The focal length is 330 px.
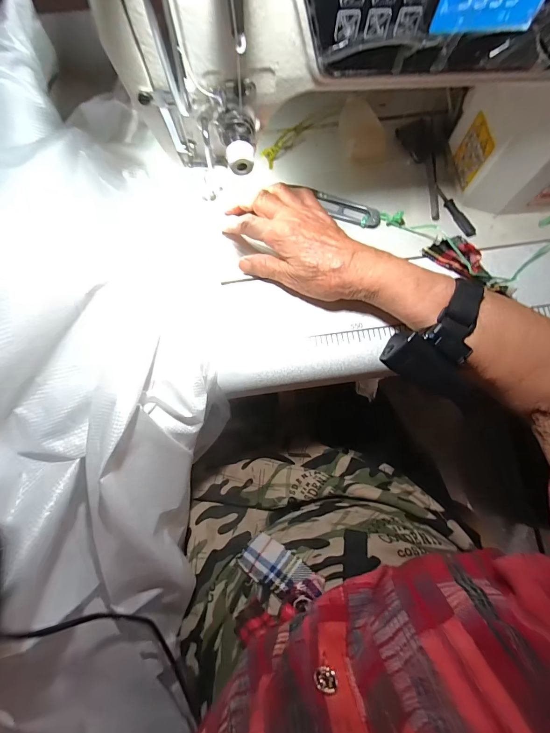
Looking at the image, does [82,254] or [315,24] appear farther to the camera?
[82,254]

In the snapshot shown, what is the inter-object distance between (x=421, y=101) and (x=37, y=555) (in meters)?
0.555

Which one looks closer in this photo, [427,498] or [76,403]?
[76,403]

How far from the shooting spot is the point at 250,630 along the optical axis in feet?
0.933

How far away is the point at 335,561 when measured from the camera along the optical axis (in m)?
0.318

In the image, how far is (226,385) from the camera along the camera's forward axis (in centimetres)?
30.8

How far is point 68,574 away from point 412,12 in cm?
45.7

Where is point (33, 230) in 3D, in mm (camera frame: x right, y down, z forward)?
(-173, -97, 236)

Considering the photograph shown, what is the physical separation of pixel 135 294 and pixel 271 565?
11.78 inches

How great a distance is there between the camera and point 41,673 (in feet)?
1.037

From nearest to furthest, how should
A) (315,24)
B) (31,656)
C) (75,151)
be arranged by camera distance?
(315,24) → (75,151) → (31,656)

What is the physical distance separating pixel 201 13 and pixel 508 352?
0.290 m

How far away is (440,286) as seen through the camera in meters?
0.268

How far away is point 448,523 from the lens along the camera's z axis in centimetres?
40.3

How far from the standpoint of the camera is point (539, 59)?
0.631 ft

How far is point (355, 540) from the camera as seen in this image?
33.1cm

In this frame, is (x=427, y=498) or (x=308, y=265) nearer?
(x=308, y=265)

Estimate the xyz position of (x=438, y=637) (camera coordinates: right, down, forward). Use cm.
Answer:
(9.8, 16.3, 19.8)

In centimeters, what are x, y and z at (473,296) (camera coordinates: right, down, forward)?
(15.8, -5.6, 26.3)

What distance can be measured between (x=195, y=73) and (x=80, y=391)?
232 millimetres

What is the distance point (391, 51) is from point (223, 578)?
486 mm

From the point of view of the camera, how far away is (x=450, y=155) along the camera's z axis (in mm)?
346

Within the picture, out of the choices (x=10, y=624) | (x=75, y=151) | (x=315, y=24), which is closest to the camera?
(x=315, y=24)
